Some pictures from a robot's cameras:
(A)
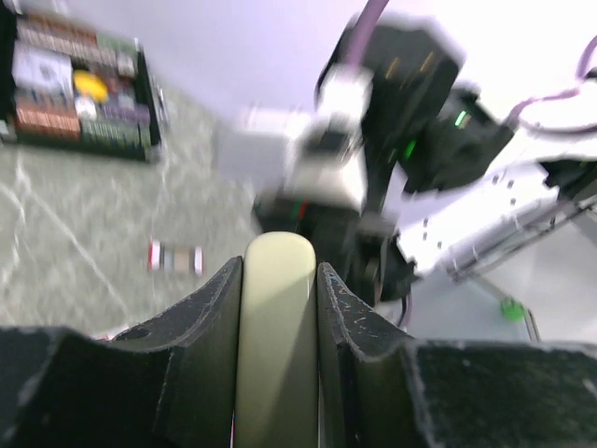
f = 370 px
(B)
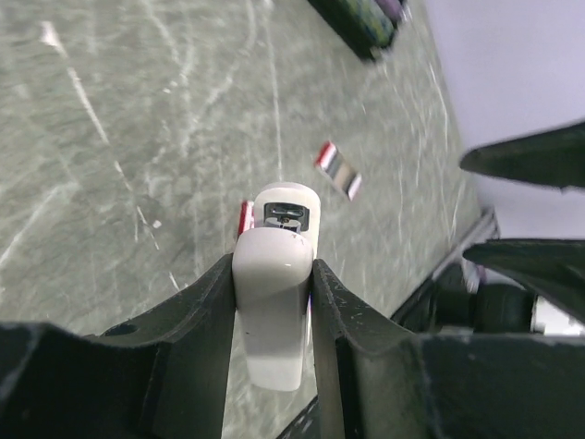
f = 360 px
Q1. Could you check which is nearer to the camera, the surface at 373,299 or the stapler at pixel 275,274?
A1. The stapler at pixel 275,274

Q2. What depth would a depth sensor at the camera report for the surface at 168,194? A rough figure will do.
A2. 320 mm

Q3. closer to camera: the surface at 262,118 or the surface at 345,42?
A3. The surface at 262,118

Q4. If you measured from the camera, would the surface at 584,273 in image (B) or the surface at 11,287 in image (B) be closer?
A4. The surface at 584,273 in image (B)

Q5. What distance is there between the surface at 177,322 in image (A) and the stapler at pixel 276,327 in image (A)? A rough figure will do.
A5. 44 mm

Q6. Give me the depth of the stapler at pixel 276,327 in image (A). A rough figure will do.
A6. 122 mm

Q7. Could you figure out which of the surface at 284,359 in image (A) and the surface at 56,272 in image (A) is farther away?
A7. The surface at 56,272 in image (A)

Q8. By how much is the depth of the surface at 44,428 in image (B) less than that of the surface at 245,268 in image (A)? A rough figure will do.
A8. 94 mm

